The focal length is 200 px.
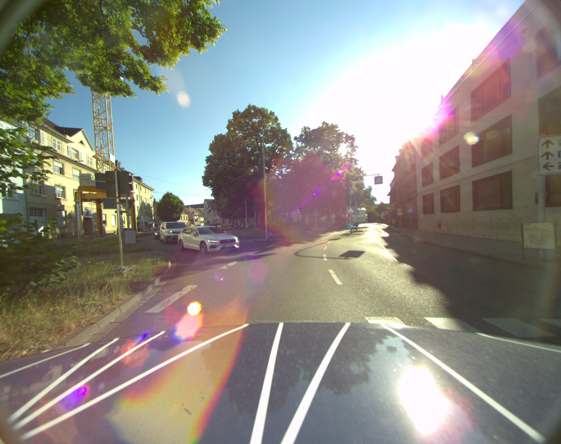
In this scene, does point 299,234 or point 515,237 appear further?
point 299,234

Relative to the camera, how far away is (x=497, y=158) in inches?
463

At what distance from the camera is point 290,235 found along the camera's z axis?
76.2 feet

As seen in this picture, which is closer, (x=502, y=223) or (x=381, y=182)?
(x=502, y=223)

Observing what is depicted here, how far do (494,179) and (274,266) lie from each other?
14211 millimetres

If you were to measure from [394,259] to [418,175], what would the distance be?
20.3 metres

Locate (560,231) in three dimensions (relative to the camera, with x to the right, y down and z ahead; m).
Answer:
(12.01, 0.33, 8.48)

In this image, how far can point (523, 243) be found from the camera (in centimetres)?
665

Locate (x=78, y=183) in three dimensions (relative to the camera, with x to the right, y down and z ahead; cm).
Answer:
(-3247, -655, 3148)

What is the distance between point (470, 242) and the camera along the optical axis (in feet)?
40.9

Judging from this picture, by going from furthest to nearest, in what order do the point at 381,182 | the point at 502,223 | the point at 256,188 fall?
the point at 256,188 → the point at 381,182 → the point at 502,223

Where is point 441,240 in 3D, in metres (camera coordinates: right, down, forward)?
(11.80, 1.18, 14.51)

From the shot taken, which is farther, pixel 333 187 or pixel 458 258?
pixel 333 187

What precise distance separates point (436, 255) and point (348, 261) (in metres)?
4.77

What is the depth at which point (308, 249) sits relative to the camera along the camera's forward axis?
39.2 feet

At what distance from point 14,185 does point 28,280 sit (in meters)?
1.87

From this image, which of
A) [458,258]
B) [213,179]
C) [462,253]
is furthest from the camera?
[213,179]

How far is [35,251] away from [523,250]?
525 inches

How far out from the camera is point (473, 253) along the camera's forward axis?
30.0ft

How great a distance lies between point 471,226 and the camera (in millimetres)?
13765

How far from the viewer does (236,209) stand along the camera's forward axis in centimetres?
4253

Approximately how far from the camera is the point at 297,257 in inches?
373

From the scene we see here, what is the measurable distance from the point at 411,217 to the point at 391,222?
83.2ft
